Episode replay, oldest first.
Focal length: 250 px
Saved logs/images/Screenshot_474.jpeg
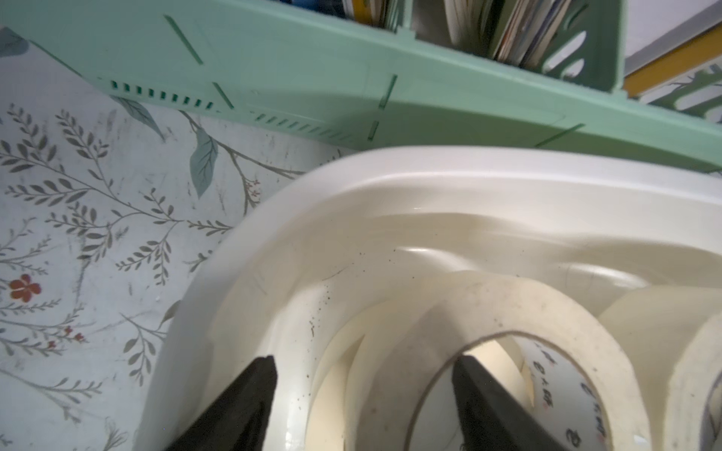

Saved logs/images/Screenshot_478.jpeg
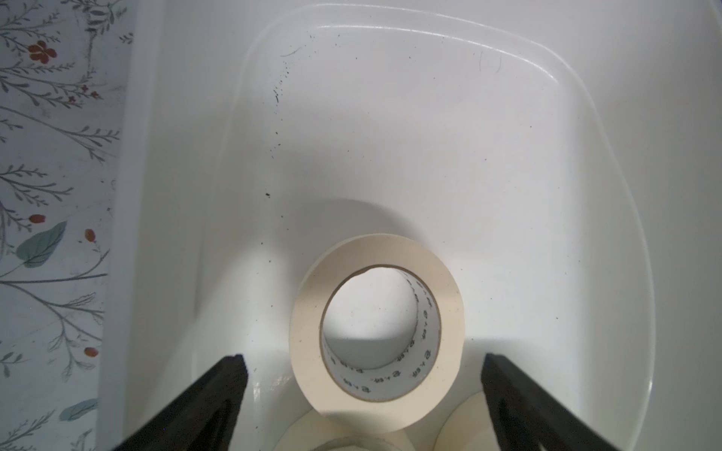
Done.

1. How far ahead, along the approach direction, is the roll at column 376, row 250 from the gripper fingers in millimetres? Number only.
79
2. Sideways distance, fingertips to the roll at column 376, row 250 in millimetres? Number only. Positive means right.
+11
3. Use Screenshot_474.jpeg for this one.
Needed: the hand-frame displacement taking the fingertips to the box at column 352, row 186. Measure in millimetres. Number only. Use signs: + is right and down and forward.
[-3, -63, +10]
